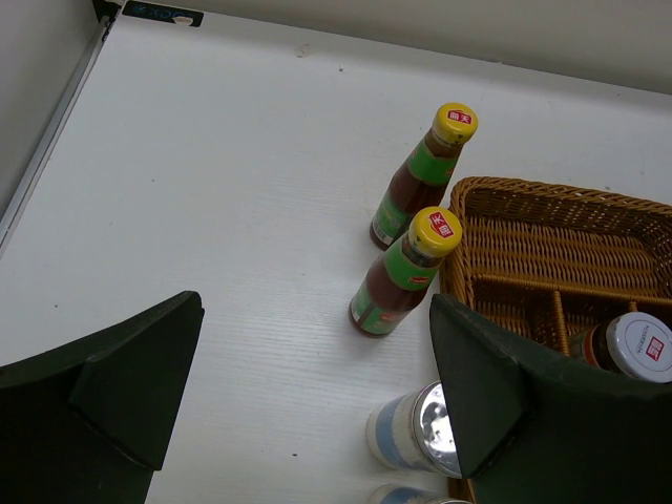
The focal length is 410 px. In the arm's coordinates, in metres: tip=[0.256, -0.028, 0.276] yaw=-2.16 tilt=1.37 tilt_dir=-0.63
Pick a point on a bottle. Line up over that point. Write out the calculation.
Bottle: pixel (418, 184)
Where the gripper would land: (276, 405)
Gap right in the picture ≈ 0.109 m
Gap up in the picture ≈ 0.172 m
Picture right, in the arm's axes = (cos(yaw), sin(yaw)) = (cos(-2.16), sin(-2.16)) = (-0.556, -0.831)
Picture up, in the arm's axes = (-sin(yaw), cos(yaw)) = (0.831, -0.556)
Move = gap right × picture right + gap up × picture up = 0.109 × (-0.556, -0.831) + 0.172 × (0.831, -0.556) = (0.082, -0.186) m
Target = tip + move = (0.256, -0.028) + (0.082, -0.186) = (0.338, -0.214) m
Distance to move = √(0.082² + (-0.186)²) = 0.203 m
Lined up already (within 0.02 m)? 0.203 ≥ 0.02, so no
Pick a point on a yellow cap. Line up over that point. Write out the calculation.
Yellow cap: pixel (456, 121)
Where the gripper would land: (276, 405)
Gap right in the picture ≈ 0.115 m
Gap up in the picture ≈ 0.180 m
Picture right, in the arm's axes = (cos(yaw), sin(yaw)) = (cos(-2.16), sin(-2.16)) = (-0.556, -0.831)
Picture up, in the arm's axes = (-sin(yaw), cos(yaw)) = (0.831, -0.556)
Move = gap right × picture right + gap up × picture up = 0.115 × (-0.556, -0.831) + 0.180 × (0.831, -0.556) = (0.086, -0.196) m
Target = tip + move = (0.256, -0.028) + (0.086, -0.196) = (0.342, -0.224) m
Distance to move = √(0.086² + (-0.196)²) = 0.214 m
Lined up already (within 0.02 m)? 0.214 ≥ 0.02, so no
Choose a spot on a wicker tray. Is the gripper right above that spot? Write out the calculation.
Wicker tray: pixel (551, 261)
Where the gripper would land: (276, 405)
Gap right in the picture ≈ 0.313 m
Gap up in the picture ≈ 0.165 m
Picture right, in the arm's axes = (cos(yaw), sin(yaw)) = (cos(-2.16), sin(-2.16)) = (-0.556, -0.831)
Picture up, in the arm's axes = (-sin(yaw), cos(yaw)) = (0.831, -0.556)
Move = gap right × picture right + gap up × picture up = 0.313 × (-0.556, -0.831) + 0.165 × (0.831, -0.556) = (-0.037, -0.352) m
Target = tip + move = (0.256, -0.028) + (-0.037, -0.352) = (0.219, -0.380) m
Distance to move = √((-0.037)² + (-0.352)²) = 0.354 m
Lined up (within 0.02 m)? 0.354 ≥ 0.02, so no
